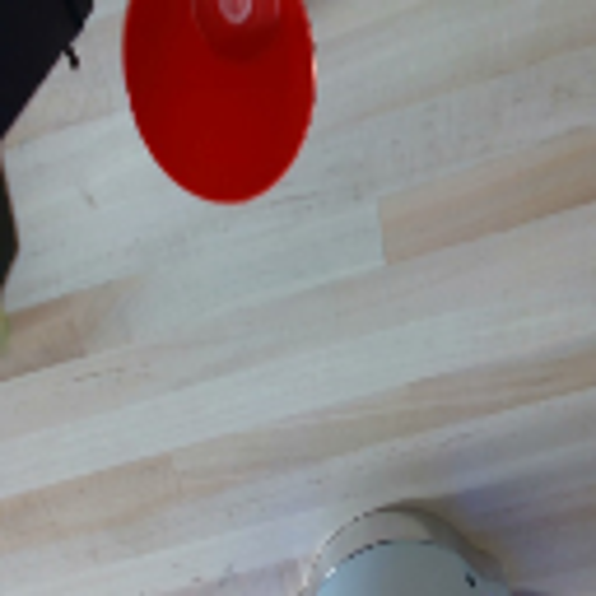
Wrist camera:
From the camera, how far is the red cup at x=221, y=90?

0.281 m

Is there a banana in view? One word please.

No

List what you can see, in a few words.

Red object, pale rounded object, black object at the edge, wood surface

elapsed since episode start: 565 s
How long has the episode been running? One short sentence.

The episode has been running for 565 s.

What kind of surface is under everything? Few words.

Light wood planks

